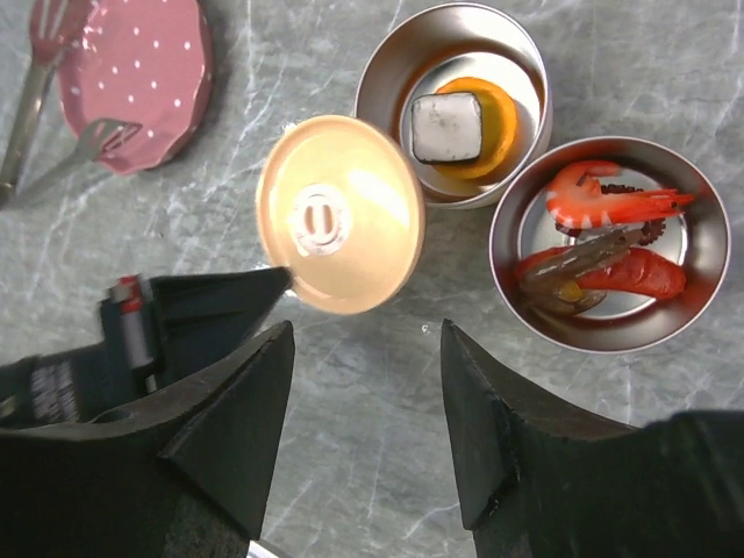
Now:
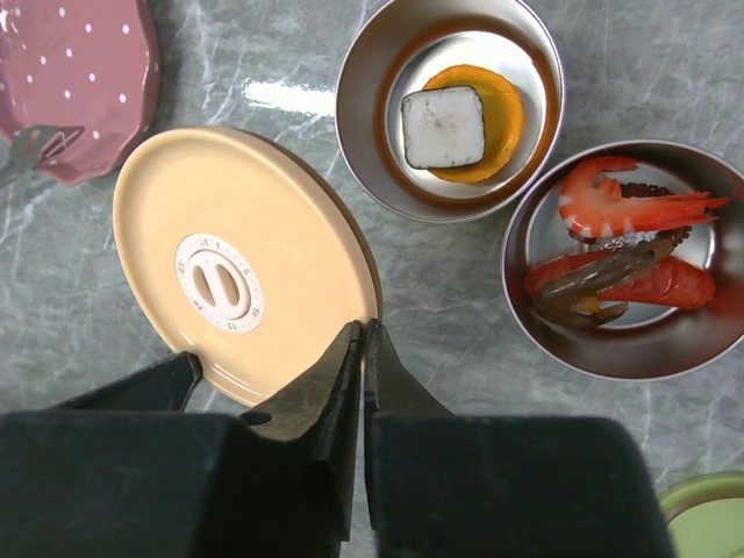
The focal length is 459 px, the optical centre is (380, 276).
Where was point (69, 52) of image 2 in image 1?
[137, 64]
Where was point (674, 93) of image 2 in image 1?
[652, 109]
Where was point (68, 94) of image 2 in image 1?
[131, 99]
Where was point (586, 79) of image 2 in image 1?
[575, 96]
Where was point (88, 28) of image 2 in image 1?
[156, 44]
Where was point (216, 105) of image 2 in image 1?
[256, 111]
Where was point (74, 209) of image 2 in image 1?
[123, 200]
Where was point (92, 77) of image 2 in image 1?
[154, 84]
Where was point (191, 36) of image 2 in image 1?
[241, 53]
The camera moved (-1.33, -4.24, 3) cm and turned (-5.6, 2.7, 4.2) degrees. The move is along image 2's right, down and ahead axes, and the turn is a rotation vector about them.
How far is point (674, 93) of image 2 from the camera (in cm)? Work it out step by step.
In image 1: (652, 109)
Lens distortion: small
With the camera's turn undone = (652, 109) rotated by (5.6, -2.7, -4.2) degrees = (620, 42)
Shift in x = 620 - 674 = -54 px
Pixels from centre = 620 - 380 = 240 px
Depth = (focal length × move right - pixels from centre × move ahead) / shift = (459 × (-1.33) - 240 × 3) / (-54) = (-610.47 - 720) / (-54) = -1330.47 / (-54) = 24.6 cm
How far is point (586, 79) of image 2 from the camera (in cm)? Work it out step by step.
In image 1: (575, 96)
Lens distortion: small
With the camera's turn undone = (575, 96) rotated by (5.6, -2.7, -4.2) degrees = (543, 32)
Shift in y = 32 - 79 = -47 px
Pixels from centre = 32 - 276 = -244 px
Depth = (focal length × move down - pixels from centre × move ahead) / shift = (459 × (-4.24) - (-244) × 3) / (-47) = (-1946.16 - (-732)) / (-47) = -1214.16 / (-47) = 25.8 cm
